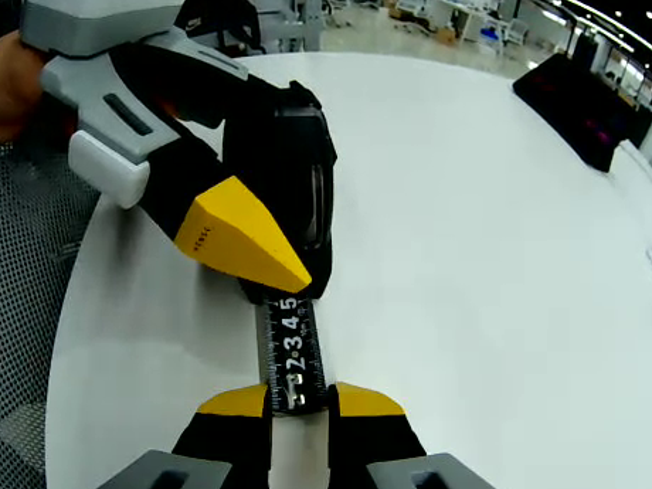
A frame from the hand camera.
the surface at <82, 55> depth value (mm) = 79
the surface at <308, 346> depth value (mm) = 132
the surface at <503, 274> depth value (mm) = 176
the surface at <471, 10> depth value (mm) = 2771
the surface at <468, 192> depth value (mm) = 220
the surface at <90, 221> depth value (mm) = 176
